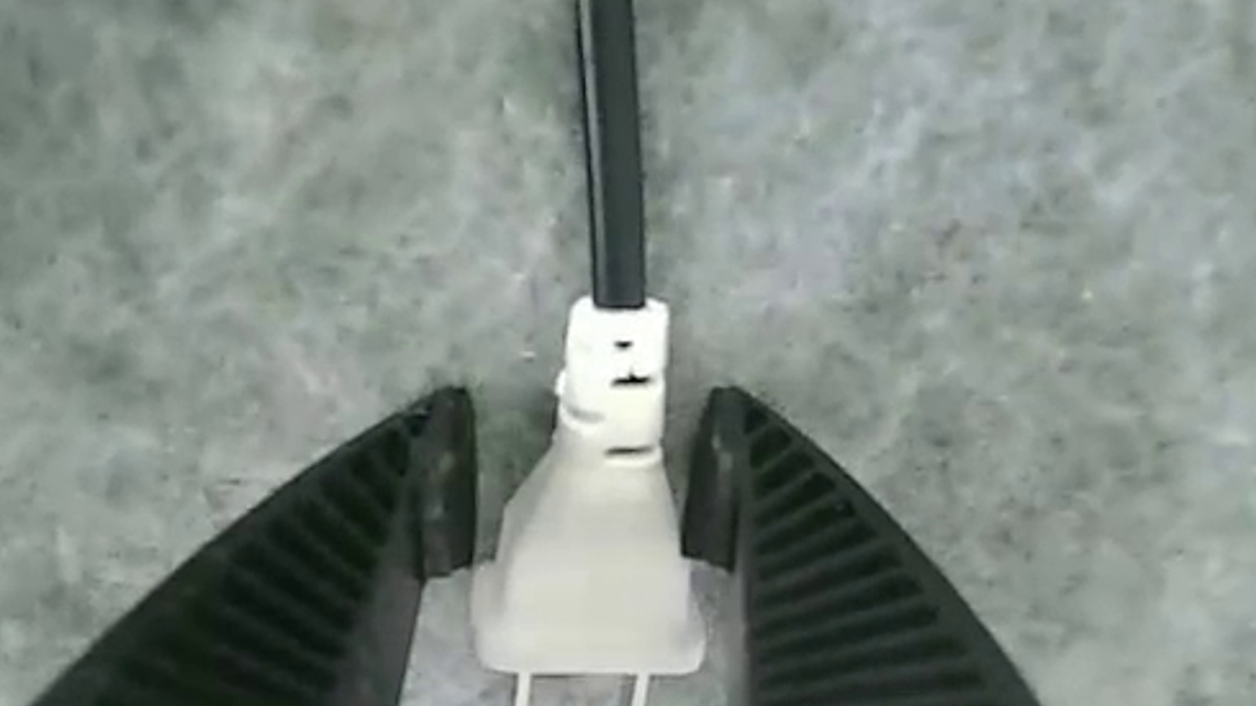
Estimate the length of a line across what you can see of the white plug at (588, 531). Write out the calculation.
True size ≈ 3.9 cm
Opposite edges: (588, 299), (588, 673)
Size in pixels = 673 - 299 = 374 px
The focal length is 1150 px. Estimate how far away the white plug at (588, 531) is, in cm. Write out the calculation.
Depth = focal length · true size / size in pixels = 1150 · 3.9 / 374 = 12.0 cm
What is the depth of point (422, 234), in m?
0.112
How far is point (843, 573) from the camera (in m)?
0.097
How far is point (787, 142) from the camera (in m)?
0.111
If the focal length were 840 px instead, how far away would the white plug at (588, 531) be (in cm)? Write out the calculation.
Depth = focal length · true size / size in pixels = 840 · 3.9 / 374 = 8.8 cm
